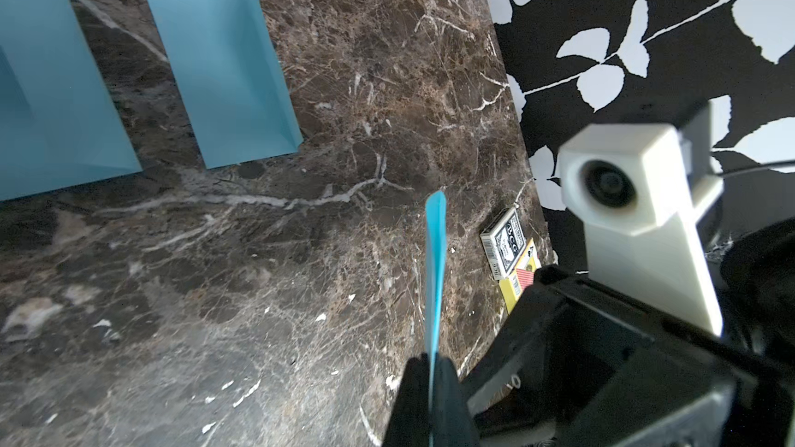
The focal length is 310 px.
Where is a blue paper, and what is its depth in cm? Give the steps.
Position in the image: (204, 8)
Opposite edges: (171, 68), (269, 38)
Apparent span = sqrt((269 - 171)^2 + (68 - 38)^2) = 102 px
Actual span ≈ 6.5 cm
Depth = focal length * actual span / apparent span = 310 * 6.5 / 102 = 19.8 cm
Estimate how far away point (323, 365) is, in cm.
22.7
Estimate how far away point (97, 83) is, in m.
0.16
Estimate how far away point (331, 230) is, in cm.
25.0
